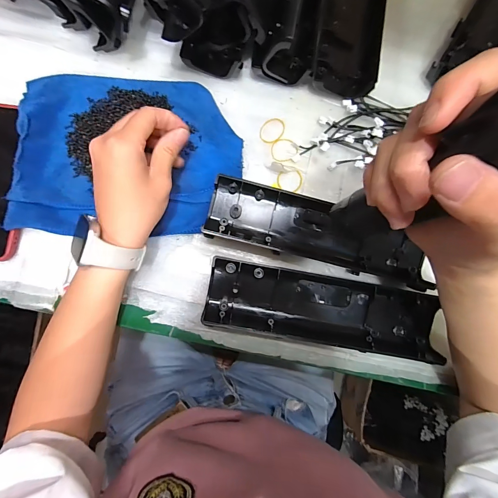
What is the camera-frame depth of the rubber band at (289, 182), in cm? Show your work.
Opposite edges: (276, 181), (303, 181)
True span across the view ≈ 3.1 cm
Span in pixels = 303 - 276 = 27 px
Focal length ≈ 310 px
Distance from the camera = focal length · true span / span in pixels = 310 · 3.1 / 27 = 35.6 cm
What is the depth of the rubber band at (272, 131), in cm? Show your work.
Opposite edges: (271, 118), (271, 144)
True span across the view ≈ 3.0 cm
Span in pixels = 144 - 118 = 26 px
Distance from the camera = focal length · true span / span in pixels = 310 · 3.0 / 26 = 35.8 cm
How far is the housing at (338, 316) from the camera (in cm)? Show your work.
Opposite edges: (208, 289), (432, 327)
True span across the view ≈ 24.2 cm
Span in pixels = √((432 - 208)² + (327 - 289)²) = 227 px
Distance from the camera = focal length · true span / span in pixels = 310 · 24.2 / 227 = 33.0 cm
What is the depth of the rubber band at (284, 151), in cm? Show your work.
Opposite edges: (270, 150), (298, 150)
True span across the view ≈ 3.2 cm
Span in pixels = 298 - 270 = 28 px
Distance from the camera = focal length · true span / span in pixels = 310 · 3.2 / 28 = 35.4 cm
